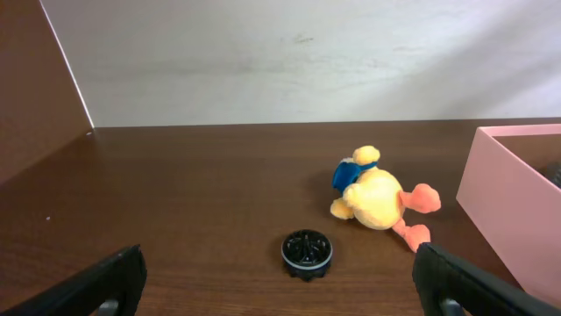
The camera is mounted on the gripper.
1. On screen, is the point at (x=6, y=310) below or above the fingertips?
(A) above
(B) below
(B) below
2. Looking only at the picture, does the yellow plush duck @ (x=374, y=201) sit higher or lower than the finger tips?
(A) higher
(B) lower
(A) higher
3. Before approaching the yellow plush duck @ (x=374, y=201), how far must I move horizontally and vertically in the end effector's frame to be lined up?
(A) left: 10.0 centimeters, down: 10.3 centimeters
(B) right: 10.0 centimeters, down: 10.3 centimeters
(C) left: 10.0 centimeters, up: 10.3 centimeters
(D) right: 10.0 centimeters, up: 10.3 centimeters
(B) right: 10.0 centimeters, down: 10.3 centimeters
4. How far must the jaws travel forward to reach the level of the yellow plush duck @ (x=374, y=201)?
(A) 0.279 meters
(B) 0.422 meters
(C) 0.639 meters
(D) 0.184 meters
(D) 0.184 meters
